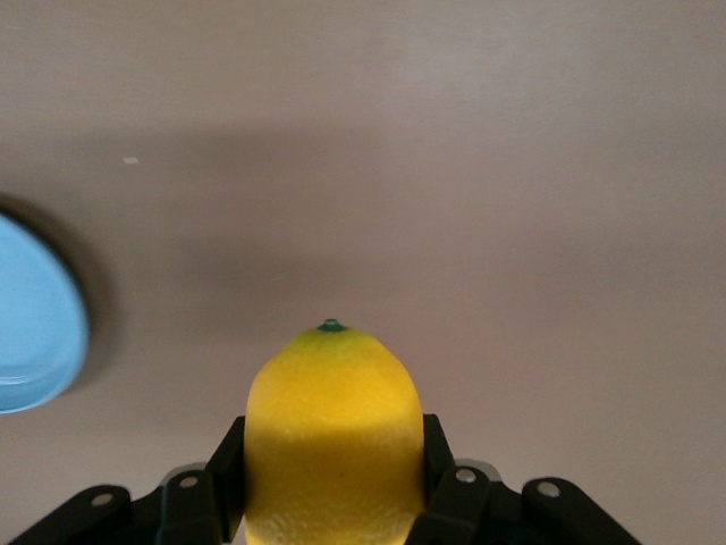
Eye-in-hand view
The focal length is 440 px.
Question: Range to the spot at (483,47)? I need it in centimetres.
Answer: 30.7cm or so.

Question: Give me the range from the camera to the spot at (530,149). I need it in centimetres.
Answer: About 33.3cm from the camera.

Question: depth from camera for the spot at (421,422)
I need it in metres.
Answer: Around 0.142m.

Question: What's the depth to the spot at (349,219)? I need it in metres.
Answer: I'd say 0.352m.

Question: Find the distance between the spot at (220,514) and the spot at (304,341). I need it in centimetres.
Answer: Approximately 5.6cm.

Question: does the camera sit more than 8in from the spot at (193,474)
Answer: No

